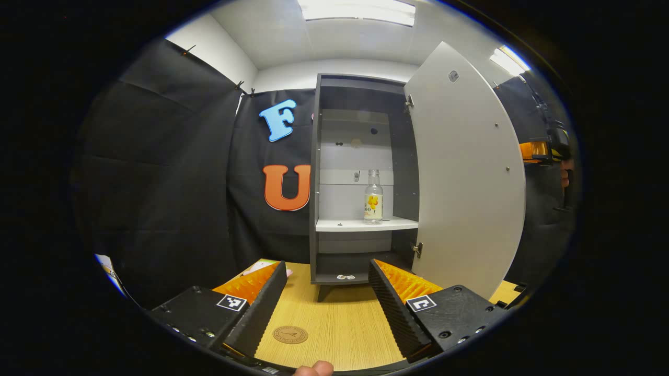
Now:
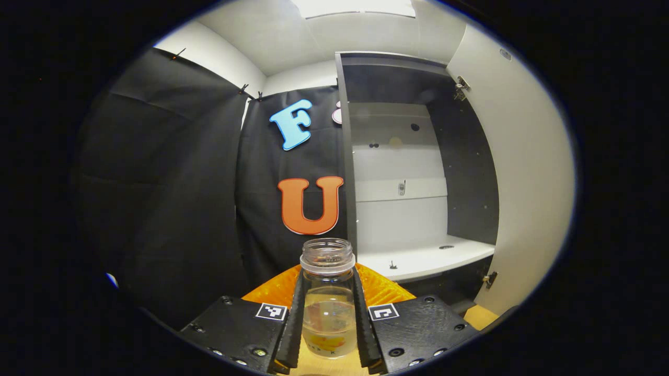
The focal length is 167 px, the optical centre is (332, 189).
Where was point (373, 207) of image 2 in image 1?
[333, 188]
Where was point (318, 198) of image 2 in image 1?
[294, 181]
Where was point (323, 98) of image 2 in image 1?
[306, 100]
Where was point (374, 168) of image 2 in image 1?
[337, 160]
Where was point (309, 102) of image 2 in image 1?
[294, 102]
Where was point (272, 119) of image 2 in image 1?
[261, 114]
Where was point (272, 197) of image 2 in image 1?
[257, 179]
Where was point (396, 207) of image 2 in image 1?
[351, 189]
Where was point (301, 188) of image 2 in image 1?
[282, 173]
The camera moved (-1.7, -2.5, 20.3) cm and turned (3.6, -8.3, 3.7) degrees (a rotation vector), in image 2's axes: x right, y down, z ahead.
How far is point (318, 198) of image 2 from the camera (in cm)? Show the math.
Same point in image 1: (294, 181)
Lens distortion: small
With the camera's turn undone = (294, 181) rotated by (-3.6, 8.3, -3.7) degrees = (319, 193)
Disparity in y = 193 - 198 = -5 px, too small to triangulate
Depth ≈ 72.5 cm
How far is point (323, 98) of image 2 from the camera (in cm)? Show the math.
Same point in image 1: (306, 100)
Lens distortion: too large to triangulate
Depth ≈ 86.6 cm
